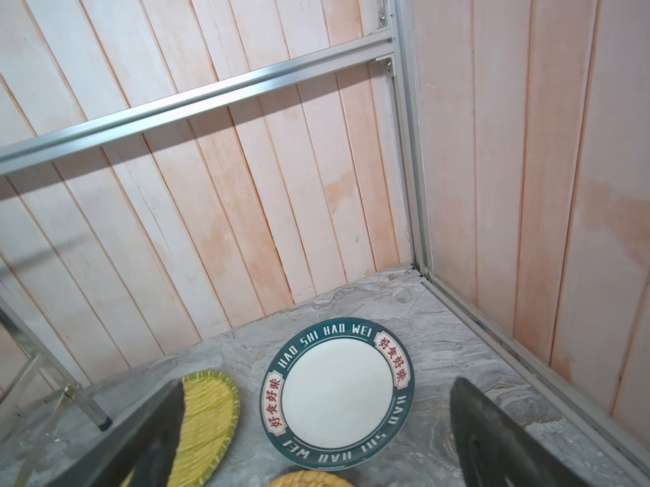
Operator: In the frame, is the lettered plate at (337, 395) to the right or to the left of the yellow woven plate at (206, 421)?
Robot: Right
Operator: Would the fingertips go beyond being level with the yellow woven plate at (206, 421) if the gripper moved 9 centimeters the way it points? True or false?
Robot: False
